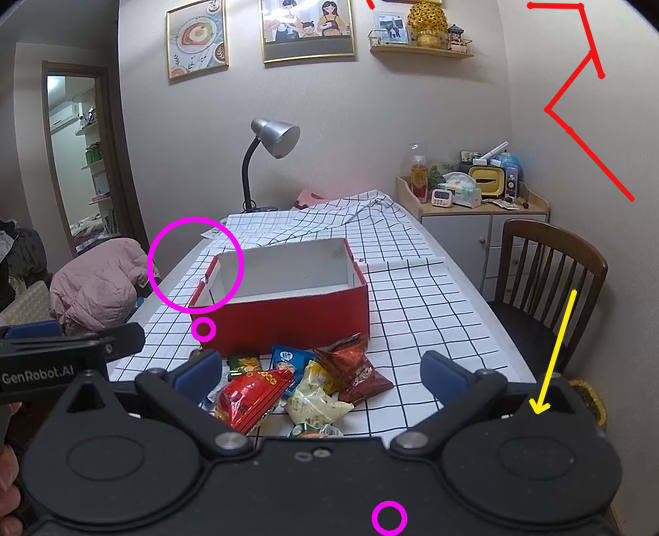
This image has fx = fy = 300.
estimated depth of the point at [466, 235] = 41.1 in
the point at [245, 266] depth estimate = 25.1 in
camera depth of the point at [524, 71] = 35.0 in
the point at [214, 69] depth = 41.2 in
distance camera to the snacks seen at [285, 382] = 14.2 in
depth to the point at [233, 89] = 43.3 in
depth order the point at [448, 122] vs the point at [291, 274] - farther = the point at [448, 122]
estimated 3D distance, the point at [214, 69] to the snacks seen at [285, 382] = 51.9 in
